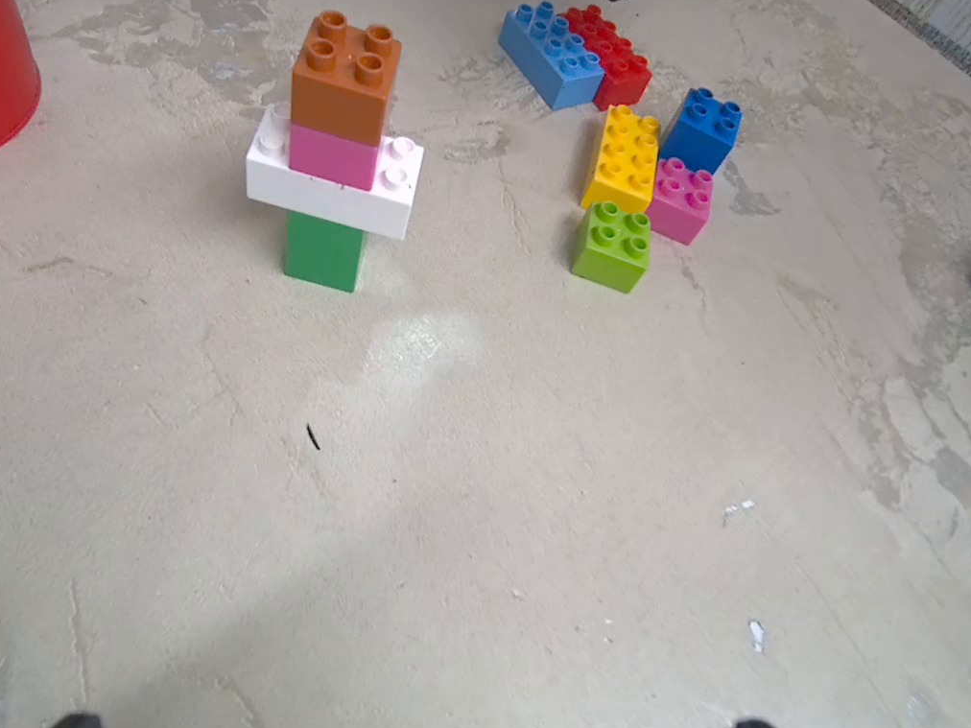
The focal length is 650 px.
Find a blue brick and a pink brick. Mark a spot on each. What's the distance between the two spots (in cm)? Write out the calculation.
Blue brick: at (559, 64), depth ≈ 37.7 cm
Pink brick: at (680, 189), depth ≈ 34.3 cm
Difference in the image plane ≈ 9.7 cm
Depth difference = 37.7 - 34.3 = 3.4 cm
Distance = sqrt(difference in the image plane^2 + depth difference^2) = sqrt(9.7^2 + 3.4^2) = 10.3 cm
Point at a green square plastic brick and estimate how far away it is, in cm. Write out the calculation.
Pixel: (617, 237)
Edge pixels: (579, 234), (648, 257)
Span in the image = sqrt((648 - 579)^2 + (257 - 234)^2) = 73 px
Actual span ≈ 3.5 cm
Depth = focal length * actual span / span in the image = 650 * 3.5 / 73 = 31.2 cm
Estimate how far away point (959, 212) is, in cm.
42.5
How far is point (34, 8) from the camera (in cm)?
34.1
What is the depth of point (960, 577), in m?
0.283
